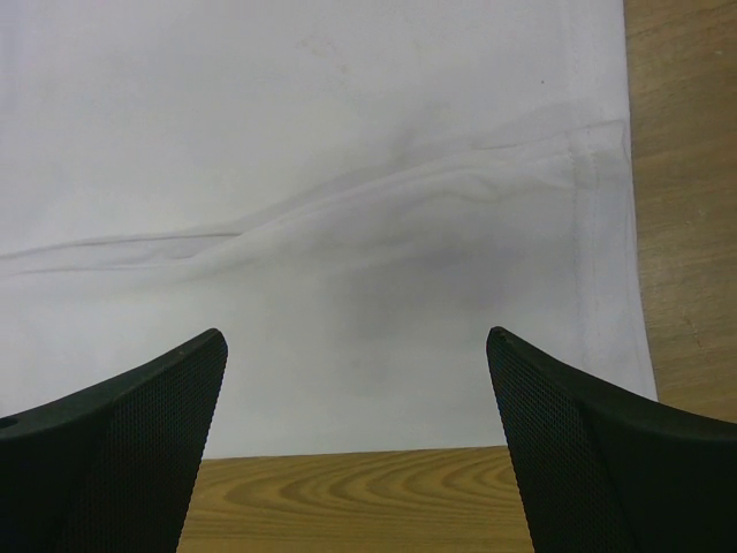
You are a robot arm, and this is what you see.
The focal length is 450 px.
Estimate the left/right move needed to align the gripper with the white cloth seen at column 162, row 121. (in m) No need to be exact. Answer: Left: 0.09 m.
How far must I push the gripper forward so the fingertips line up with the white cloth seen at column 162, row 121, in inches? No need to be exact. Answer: Roughly 4 in.
